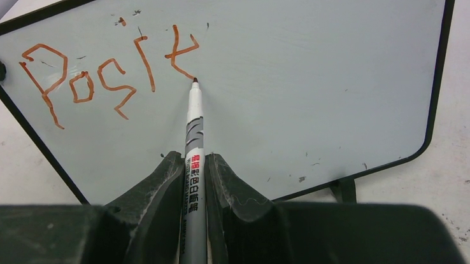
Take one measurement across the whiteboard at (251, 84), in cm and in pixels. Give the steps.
Actual span ≈ 30.4 cm
Edges: (1, 91), (434, 79)
Span in the image = √((434 - 1)² + (91 - 79)²) = 433 px
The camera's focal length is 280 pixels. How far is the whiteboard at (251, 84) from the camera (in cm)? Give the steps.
Depth = focal length · actual span / span in the image = 280 · 30.4 / 433 = 19.7 cm
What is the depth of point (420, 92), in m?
0.210
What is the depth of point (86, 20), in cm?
15.8
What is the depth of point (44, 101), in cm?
17.9
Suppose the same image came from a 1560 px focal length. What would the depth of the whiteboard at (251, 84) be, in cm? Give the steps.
Depth = focal length · actual span / span in the image = 1560 · 30.4 / 433 = 109.5 cm
